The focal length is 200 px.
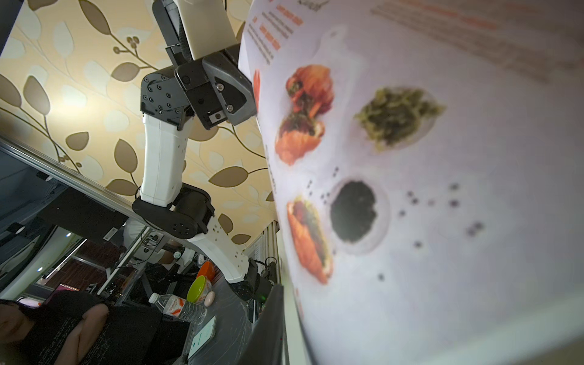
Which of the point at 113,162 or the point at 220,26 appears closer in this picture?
the point at 220,26

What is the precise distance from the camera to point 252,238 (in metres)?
0.982

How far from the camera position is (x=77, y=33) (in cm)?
60.2

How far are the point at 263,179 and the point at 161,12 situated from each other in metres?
0.658

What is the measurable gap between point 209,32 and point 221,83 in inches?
2.31

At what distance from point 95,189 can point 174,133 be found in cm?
71.5

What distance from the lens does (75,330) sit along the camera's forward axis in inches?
42.93

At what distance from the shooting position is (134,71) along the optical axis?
2.154 ft

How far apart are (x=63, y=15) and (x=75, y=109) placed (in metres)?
0.248

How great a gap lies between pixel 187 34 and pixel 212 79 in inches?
2.03

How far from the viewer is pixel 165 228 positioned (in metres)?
0.440

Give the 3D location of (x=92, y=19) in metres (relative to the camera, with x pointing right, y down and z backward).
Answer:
(-0.595, -0.432, -0.595)

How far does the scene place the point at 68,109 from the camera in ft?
2.214

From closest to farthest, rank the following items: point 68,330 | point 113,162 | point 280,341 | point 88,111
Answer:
point 280,341 < point 88,111 < point 113,162 < point 68,330

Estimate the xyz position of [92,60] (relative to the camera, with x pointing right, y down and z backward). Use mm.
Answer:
(-632, -339, -631)

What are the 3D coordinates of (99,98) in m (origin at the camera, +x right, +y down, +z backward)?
(-0.654, -0.246, -0.674)

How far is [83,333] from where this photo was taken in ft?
3.605

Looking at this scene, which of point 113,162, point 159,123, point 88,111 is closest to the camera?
point 159,123

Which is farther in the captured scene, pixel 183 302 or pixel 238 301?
pixel 183 302

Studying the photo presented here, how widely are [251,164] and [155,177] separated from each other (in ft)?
1.467

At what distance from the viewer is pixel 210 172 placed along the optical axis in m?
0.808

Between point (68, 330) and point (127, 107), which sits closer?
point (127, 107)

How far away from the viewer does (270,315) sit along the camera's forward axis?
0.070 meters
